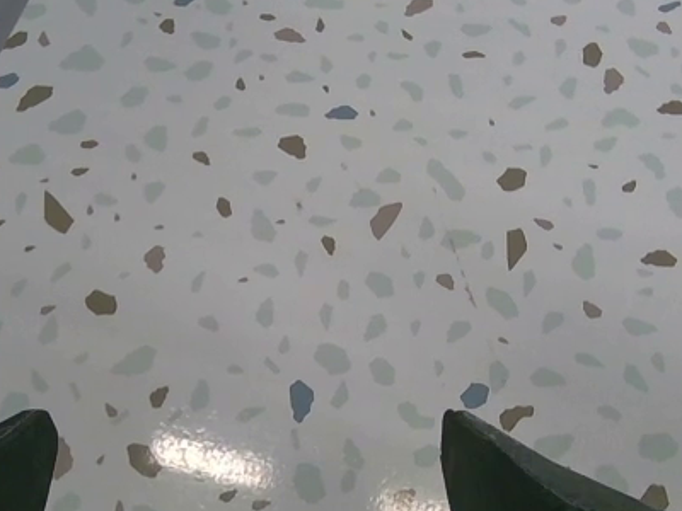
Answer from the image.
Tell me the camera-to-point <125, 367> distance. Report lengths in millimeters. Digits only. 341
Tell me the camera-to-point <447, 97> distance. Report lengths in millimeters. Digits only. 432
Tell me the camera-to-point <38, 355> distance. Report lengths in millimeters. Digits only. 342
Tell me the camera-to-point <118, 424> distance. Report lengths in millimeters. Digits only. 326
